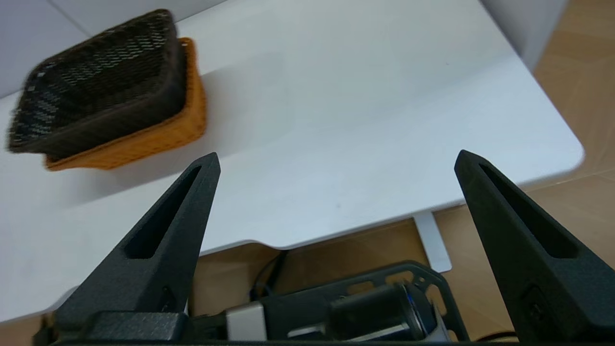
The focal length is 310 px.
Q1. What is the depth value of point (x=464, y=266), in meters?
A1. I'd estimate 0.974 meters.

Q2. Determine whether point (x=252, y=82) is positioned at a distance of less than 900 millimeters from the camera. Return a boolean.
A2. True

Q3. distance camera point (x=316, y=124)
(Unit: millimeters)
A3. 502 millimeters.

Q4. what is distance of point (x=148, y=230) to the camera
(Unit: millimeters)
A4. Around 87 millimeters.

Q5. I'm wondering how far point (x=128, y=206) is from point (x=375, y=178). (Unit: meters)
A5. About 0.427 meters.

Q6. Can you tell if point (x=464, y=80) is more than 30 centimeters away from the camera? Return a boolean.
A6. True

